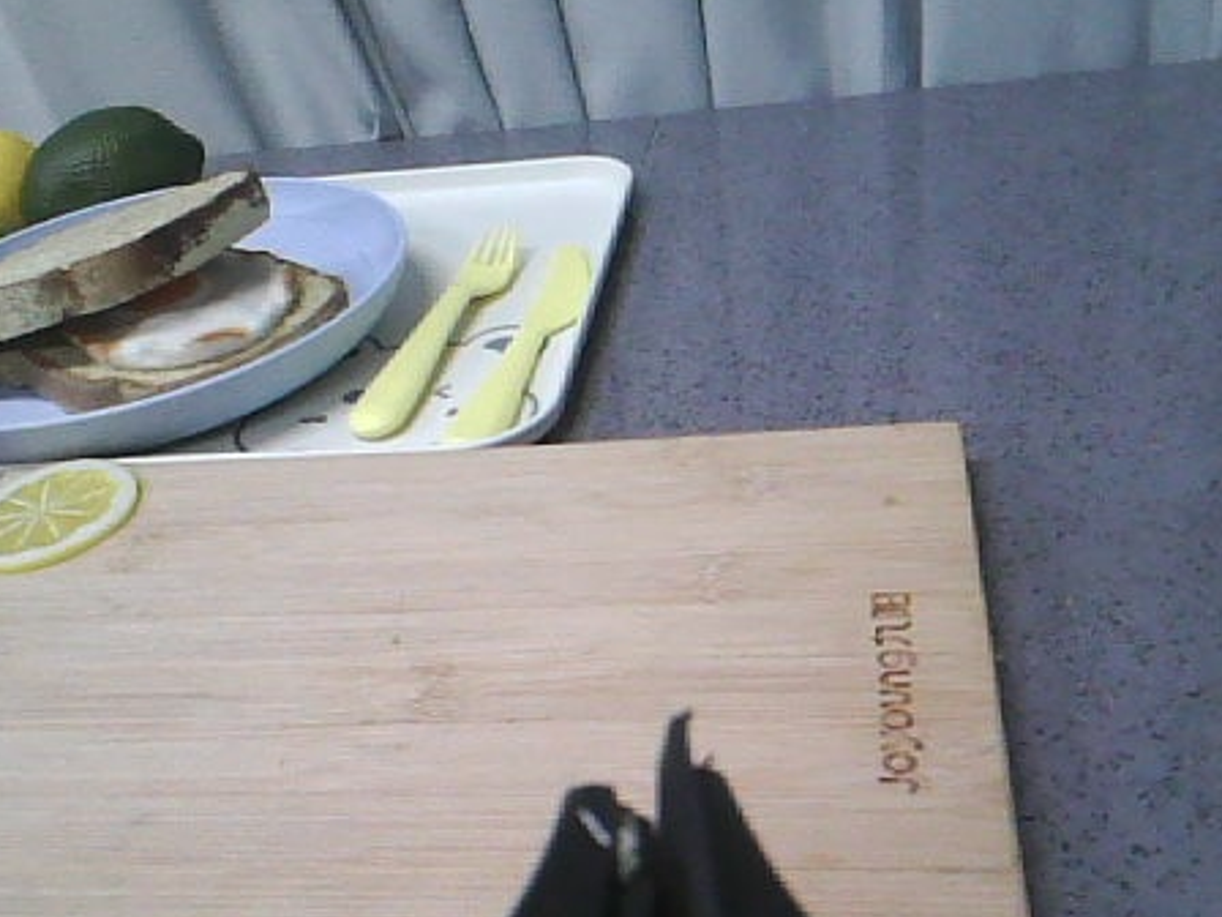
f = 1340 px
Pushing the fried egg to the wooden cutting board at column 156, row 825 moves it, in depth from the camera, closer
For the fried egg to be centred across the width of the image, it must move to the right.
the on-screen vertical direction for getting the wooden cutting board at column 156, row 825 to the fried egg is up
